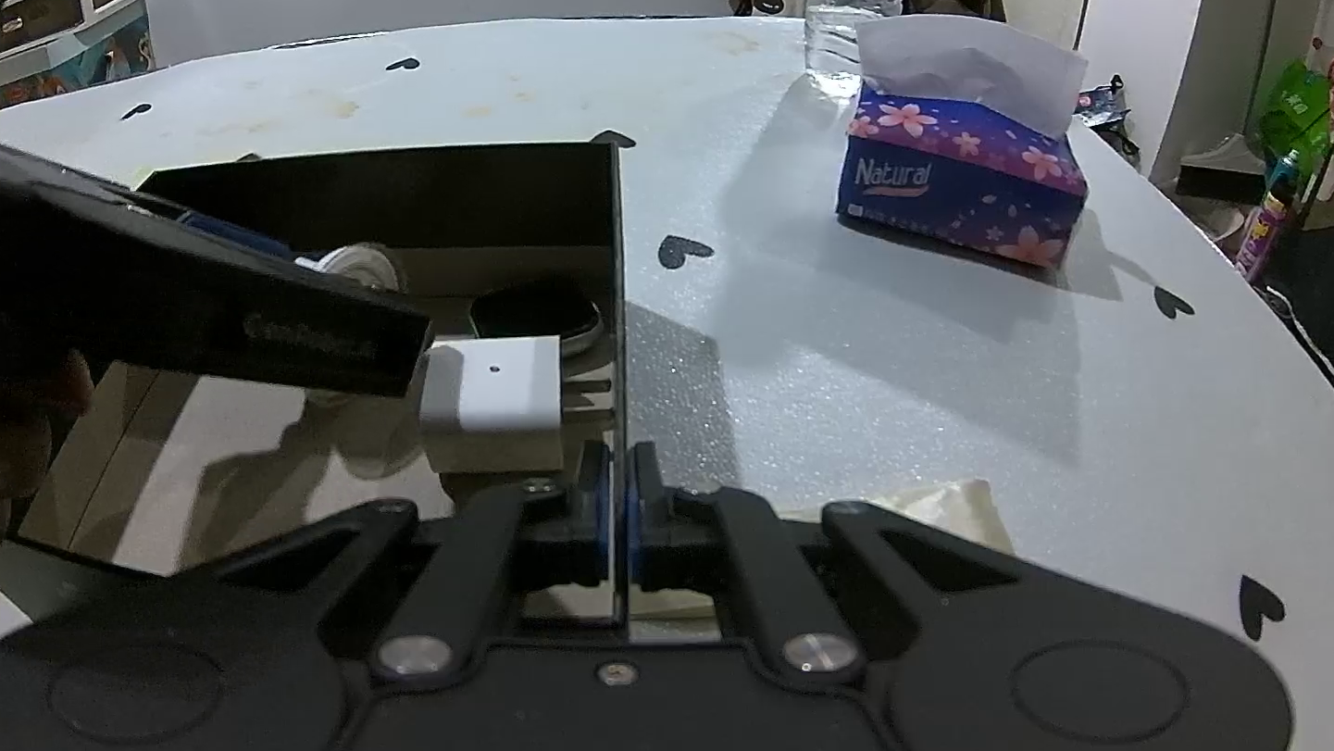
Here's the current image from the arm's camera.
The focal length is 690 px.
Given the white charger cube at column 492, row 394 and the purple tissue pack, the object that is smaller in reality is the white charger cube.
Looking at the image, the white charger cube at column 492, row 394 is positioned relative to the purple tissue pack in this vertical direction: down.
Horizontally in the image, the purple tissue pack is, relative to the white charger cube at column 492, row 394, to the right.
